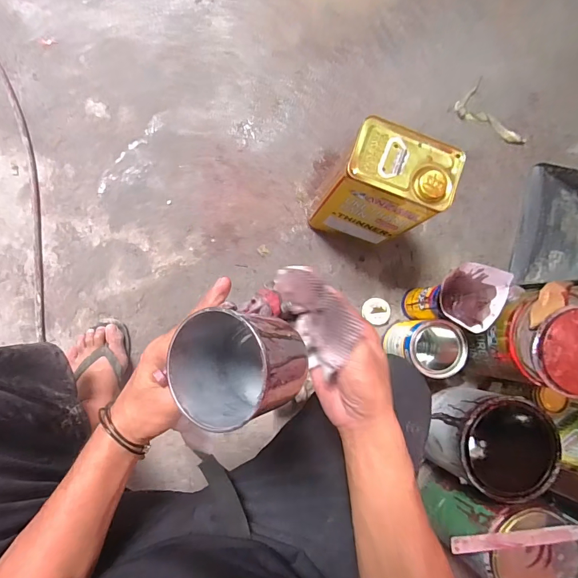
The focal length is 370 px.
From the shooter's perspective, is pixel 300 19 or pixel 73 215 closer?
pixel 73 215

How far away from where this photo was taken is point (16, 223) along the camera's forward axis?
68.4 centimetres

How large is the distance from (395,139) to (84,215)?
0.591 metres

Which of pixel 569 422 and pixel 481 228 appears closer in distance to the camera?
pixel 569 422

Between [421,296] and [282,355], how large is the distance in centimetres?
57.9

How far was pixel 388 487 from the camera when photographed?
1.146ft

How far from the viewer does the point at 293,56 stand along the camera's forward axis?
81.8cm

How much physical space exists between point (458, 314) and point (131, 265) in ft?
2.092

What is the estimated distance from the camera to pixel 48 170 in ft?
2.313

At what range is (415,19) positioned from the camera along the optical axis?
87.3 centimetres

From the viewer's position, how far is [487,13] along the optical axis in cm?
90.8

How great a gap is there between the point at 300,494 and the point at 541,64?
3.312 ft

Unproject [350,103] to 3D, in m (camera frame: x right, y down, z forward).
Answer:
(0.122, -0.392, 0.847)

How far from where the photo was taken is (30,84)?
2.290 ft

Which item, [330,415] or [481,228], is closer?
[330,415]

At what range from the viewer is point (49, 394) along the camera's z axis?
1.576ft

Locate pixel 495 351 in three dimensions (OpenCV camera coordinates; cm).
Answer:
(34.6, 11.2, 67.2)

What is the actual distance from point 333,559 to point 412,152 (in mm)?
554

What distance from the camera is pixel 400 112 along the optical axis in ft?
2.840

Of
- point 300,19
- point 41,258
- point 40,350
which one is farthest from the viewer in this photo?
point 300,19

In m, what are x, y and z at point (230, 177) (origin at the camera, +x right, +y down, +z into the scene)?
(-0.129, -0.230, 0.785)

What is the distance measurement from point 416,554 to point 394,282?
0.569m

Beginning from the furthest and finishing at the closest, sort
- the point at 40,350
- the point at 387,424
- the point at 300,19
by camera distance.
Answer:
the point at 300,19, the point at 40,350, the point at 387,424
